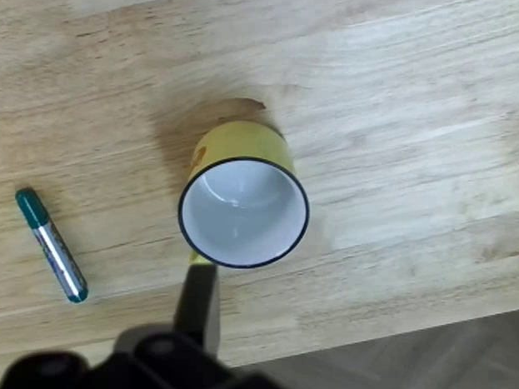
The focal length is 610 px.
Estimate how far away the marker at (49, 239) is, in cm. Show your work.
Physical span ~ 11.8 cm
Edge pixels: (22, 188), (82, 300)
Span in pixels = sqrt((82 - 22)**2 + (300 - 188)**2) = 127 px
Depth = focal length * physical span / span in pixels = 610 * 11.8 / 127 = 56.7 cm
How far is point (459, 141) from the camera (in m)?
0.524
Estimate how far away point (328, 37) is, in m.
0.471
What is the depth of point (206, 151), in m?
0.462
